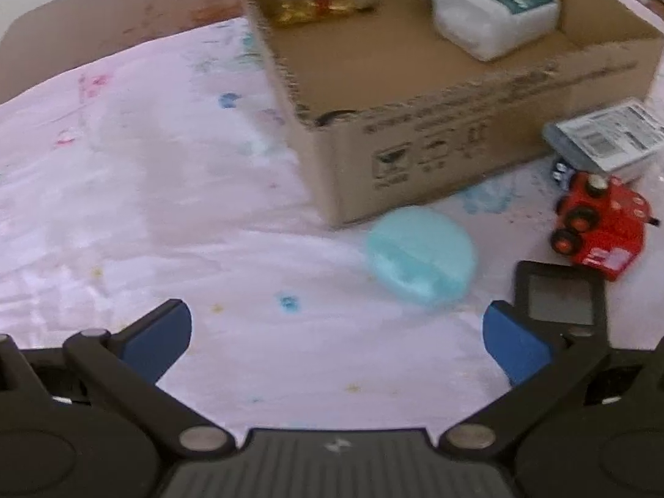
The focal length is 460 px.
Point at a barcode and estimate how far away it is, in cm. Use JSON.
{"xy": [612, 137], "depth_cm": 22.8}
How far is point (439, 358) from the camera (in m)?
0.200
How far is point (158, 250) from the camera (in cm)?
24.6
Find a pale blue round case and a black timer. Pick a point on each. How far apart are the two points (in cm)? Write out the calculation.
Pale blue round case: pixel (422, 257), depth ≈ 21.3 cm
Black timer: pixel (563, 300), depth ≈ 20.4 cm
Offset in the image plane ≈ 7.6 cm
Depth offset = 21.3 − 20.4 = 0.9 cm
Distance = √(offset in the image plane² + depth offset²) = √(7.6² + 0.9²) = 7.7 cm
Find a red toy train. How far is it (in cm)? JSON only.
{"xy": [603, 222], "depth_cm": 19.3}
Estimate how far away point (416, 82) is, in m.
0.303
